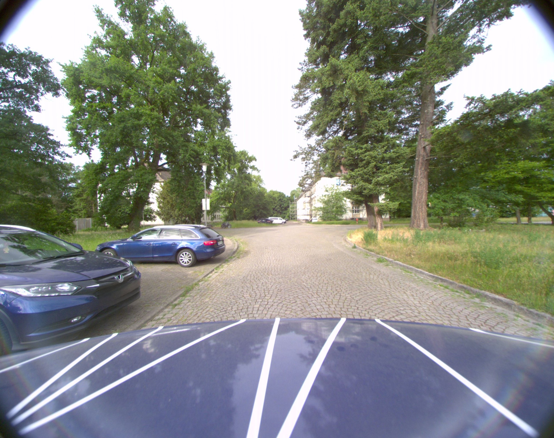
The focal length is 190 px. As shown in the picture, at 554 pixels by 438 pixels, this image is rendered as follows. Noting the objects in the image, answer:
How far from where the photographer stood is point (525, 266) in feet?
15.6

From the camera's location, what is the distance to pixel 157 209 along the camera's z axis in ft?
130

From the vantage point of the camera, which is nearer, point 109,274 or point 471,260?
point 109,274

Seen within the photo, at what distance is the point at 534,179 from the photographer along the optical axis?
17.4 metres

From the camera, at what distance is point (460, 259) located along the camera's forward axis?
18.0 ft

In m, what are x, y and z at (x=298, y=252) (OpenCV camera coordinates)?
(0.98, 1.54, 9.46)

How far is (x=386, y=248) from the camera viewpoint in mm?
8623

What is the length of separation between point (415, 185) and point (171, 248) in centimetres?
1528

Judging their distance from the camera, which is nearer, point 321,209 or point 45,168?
point 45,168

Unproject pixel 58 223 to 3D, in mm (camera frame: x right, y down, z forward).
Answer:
(-23489, 270, 20779)

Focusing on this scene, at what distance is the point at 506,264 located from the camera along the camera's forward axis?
431cm

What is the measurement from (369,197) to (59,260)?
1601 centimetres

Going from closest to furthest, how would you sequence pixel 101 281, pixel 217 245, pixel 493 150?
pixel 101 281 → pixel 217 245 → pixel 493 150

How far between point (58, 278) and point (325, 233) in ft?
61.5

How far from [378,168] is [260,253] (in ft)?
32.7

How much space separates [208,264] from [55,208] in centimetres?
2134

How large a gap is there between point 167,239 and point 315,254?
240 inches

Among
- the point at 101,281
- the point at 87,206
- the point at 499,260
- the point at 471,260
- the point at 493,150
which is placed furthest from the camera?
the point at 87,206

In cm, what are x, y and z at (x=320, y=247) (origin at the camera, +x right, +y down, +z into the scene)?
(242, 147, 1106)

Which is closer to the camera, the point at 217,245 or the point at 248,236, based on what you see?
the point at 217,245

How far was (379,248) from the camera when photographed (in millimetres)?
8804

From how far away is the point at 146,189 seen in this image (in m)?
18.5

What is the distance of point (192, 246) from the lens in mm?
6688
